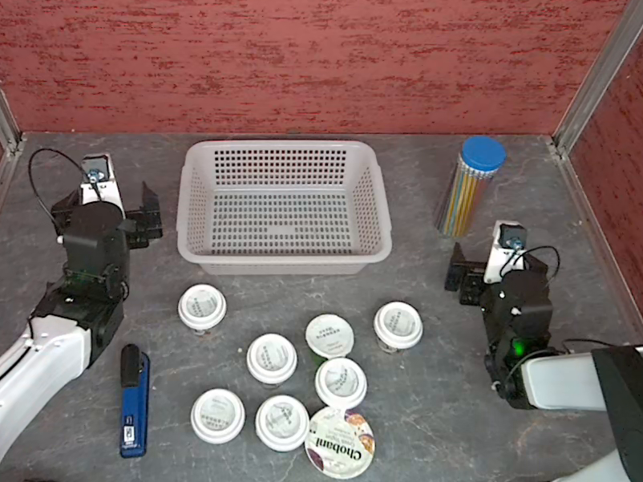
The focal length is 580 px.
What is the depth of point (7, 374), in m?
0.52
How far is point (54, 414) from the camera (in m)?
0.87
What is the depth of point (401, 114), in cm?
123.9
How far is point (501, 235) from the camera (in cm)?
81.3
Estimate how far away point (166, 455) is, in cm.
83.2
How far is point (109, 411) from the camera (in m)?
0.87
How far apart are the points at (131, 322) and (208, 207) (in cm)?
25.8
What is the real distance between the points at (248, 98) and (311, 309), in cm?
46.6
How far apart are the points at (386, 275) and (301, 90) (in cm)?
41.0
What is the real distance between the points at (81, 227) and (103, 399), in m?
0.37
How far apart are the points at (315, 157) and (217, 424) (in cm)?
51.3
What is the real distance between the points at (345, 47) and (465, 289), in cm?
50.0
